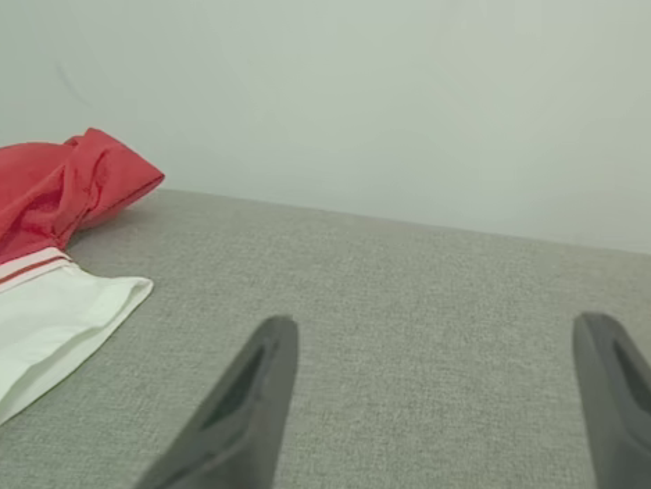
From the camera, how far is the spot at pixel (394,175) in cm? roughly 61.2 centimeters
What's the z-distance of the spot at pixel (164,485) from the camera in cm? roughly 7.7 centimeters
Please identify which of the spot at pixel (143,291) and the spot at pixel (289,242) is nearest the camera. the spot at pixel (143,291)
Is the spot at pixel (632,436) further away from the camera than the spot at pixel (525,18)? no
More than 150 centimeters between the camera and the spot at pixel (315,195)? no
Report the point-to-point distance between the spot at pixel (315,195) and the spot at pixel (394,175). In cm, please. roughly 7.5 centimeters
